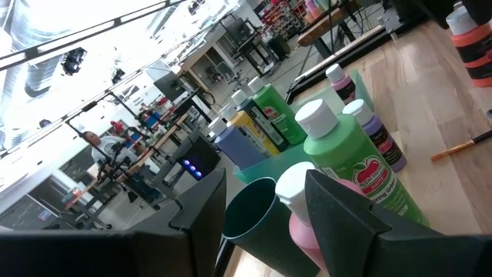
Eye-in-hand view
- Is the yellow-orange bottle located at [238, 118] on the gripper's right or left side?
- left
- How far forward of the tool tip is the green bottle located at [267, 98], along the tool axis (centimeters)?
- roughly 40.0 centimeters
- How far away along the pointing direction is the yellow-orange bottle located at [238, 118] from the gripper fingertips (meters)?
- roughly 0.368 meters
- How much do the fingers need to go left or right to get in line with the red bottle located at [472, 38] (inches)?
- right 9.7 inches
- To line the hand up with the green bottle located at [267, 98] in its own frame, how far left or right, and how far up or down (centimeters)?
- right 2.7 centimeters, then down 3.5 centimeters
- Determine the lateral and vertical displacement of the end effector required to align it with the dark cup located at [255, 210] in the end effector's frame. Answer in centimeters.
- left 0.1 centimeters, then down 13.0 centimeters
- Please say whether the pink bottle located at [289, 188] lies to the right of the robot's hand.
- yes
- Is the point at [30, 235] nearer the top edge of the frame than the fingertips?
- no
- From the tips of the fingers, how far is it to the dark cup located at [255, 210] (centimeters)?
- roughly 20.8 centimeters
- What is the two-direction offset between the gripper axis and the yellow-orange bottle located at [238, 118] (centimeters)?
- left 2.9 centimeters, then down 6.8 centimeters
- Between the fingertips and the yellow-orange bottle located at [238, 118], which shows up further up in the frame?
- the yellow-orange bottle located at [238, 118]
